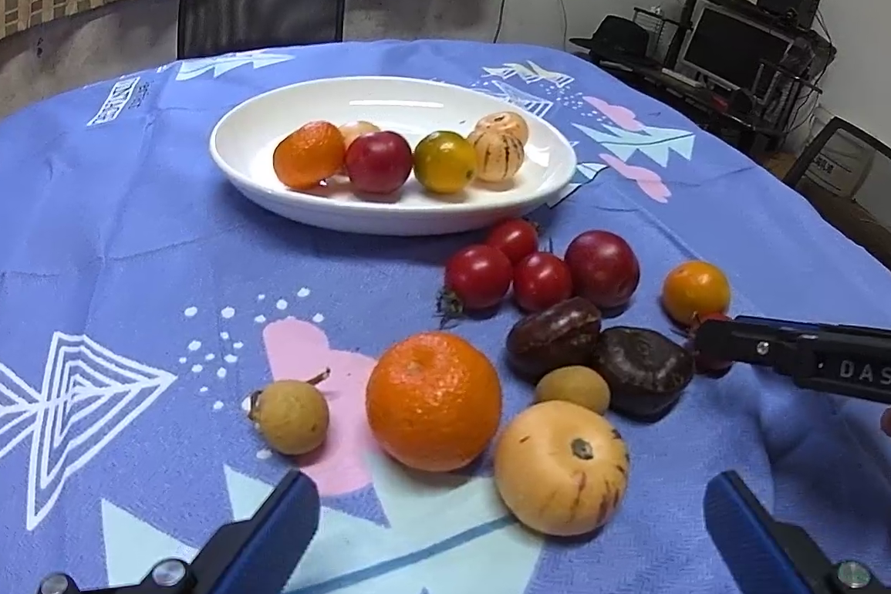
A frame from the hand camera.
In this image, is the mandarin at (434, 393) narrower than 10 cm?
Yes.
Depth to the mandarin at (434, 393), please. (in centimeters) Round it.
14 cm.
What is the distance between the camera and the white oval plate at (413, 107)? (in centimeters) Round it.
37 cm.
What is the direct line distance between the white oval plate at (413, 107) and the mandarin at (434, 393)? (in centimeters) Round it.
32 cm.
